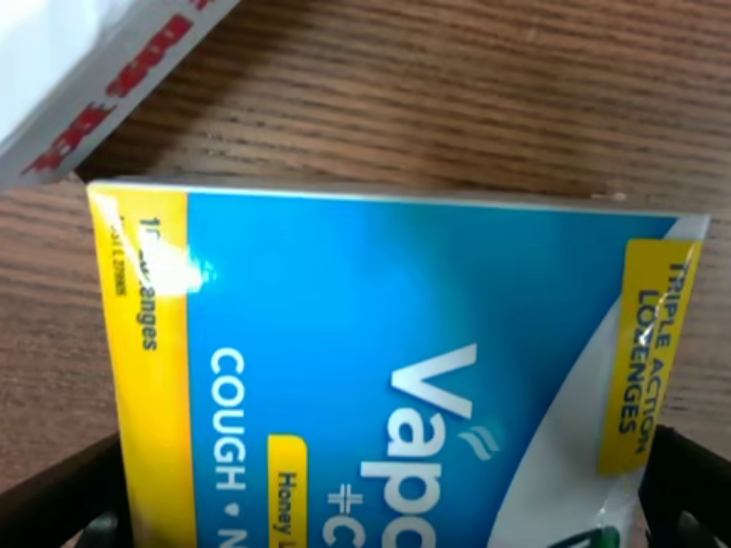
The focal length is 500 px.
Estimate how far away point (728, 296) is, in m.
0.10
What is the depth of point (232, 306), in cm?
6.3
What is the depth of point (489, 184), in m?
0.09
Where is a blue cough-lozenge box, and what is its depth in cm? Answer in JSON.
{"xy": [370, 335], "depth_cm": 6.4}
